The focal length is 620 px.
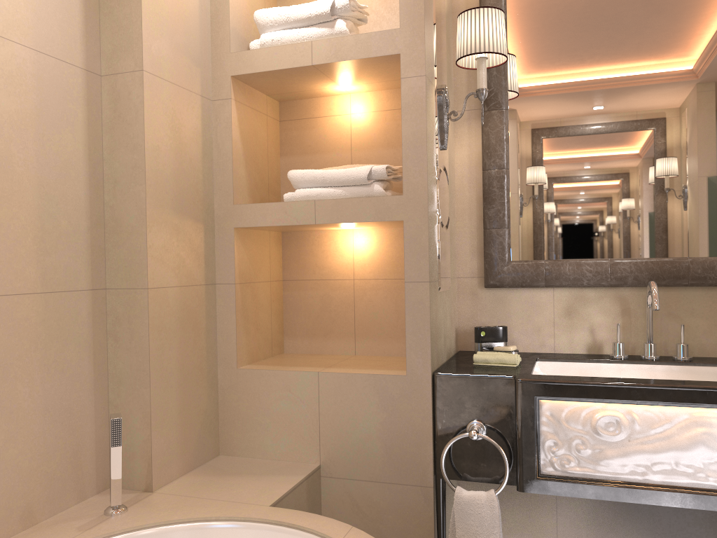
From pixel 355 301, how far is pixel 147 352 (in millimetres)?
848

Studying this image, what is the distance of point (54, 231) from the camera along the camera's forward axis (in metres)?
1.69

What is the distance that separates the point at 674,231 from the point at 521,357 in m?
0.68

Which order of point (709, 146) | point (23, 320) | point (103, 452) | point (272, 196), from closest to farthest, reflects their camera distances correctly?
point (23, 320) → point (103, 452) → point (709, 146) → point (272, 196)

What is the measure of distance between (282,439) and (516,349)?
856 millimetres

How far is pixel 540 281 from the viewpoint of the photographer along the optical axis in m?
2.26

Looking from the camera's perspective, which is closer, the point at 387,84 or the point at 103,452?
the point at 103,452

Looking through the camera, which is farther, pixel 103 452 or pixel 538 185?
pixel 538 185

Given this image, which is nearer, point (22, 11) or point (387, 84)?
point (22, 11)

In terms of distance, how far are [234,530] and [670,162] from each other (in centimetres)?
182

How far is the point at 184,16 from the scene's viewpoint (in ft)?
6.62

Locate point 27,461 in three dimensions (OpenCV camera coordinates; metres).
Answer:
(-0.85, 0.49, 1.59)

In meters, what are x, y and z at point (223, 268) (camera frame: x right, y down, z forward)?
(-0.47, 0.00, 2.16)

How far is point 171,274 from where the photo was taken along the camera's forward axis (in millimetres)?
1930

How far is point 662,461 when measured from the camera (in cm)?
170

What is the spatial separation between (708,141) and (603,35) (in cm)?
52

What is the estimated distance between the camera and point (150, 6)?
186cm

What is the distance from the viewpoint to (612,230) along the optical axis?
7.22 ft

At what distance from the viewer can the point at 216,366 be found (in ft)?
7.11

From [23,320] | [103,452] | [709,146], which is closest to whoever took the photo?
[23,320]

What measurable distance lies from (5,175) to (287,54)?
0.96 m

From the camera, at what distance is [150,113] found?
185 cm

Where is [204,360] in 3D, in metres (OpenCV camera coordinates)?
(-0.52, 0.31, 2.09)
